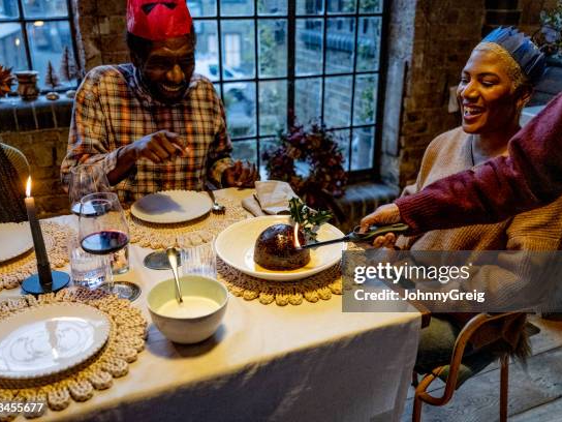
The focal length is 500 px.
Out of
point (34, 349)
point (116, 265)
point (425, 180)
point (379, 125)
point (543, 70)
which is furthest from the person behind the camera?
point (379, 125)

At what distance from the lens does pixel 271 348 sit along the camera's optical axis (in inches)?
37.3

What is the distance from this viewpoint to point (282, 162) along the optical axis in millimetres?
2643

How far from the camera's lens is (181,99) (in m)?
1.85

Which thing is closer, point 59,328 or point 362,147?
point 59,328

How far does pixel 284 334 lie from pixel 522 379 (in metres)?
1.52

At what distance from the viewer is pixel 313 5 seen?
2790 mm

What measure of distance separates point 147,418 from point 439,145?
1.32 m

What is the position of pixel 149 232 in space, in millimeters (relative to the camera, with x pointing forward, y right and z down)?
(1380, -361, 58)

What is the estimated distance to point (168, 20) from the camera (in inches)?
62.6

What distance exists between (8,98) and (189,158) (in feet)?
3.75

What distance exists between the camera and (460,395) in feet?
6.47

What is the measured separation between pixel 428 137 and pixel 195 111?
1.67 metres

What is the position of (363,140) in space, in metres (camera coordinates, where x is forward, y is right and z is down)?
(3.20, 0.52, -0.45)

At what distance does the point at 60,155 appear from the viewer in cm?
242

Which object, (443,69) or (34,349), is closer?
(34,349)

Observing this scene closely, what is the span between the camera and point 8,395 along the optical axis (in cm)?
81

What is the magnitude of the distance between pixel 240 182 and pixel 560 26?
1.56 metres

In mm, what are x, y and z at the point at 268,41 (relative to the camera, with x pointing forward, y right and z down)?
(2790, -72, -937)

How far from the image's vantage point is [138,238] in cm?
134

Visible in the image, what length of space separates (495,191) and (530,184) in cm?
8

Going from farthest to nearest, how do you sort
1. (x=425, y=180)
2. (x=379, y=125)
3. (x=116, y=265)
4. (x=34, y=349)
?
(x=379, y=125)
(x=425, y=180)
(x=116, y=265)
(x=34, y=349)

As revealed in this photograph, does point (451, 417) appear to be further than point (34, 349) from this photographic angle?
Yes
